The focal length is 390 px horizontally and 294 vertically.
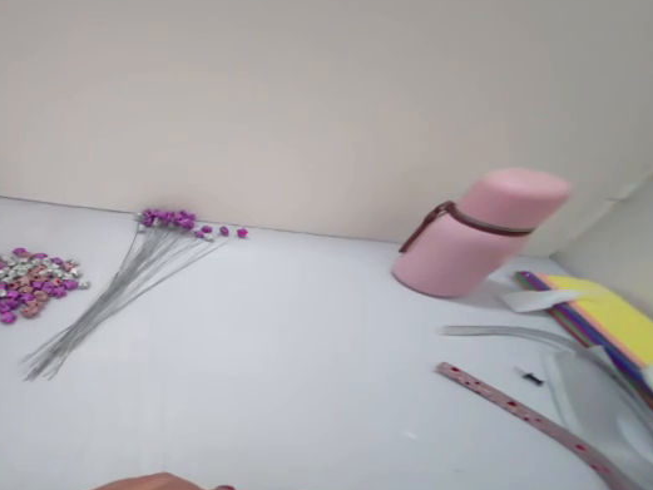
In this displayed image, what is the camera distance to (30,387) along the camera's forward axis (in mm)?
214

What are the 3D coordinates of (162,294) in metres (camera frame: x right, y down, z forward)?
(-0.151, 0.063, 0.360)

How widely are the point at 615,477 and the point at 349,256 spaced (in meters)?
0.311

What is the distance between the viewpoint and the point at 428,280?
1.656 ft

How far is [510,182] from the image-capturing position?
17.99 inches

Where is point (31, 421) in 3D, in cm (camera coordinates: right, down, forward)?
(-18.1, 15.6, 19.5)

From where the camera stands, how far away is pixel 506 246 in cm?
47.9

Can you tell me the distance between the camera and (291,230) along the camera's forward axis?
563 mm

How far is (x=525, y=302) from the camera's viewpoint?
0.546m

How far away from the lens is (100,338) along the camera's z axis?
0.923 feet

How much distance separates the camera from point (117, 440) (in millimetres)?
212

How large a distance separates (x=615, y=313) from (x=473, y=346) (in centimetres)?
17.0

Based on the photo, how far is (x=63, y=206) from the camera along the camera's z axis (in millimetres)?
437

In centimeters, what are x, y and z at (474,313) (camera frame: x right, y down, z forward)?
(13.5, 9.6, 50.5)
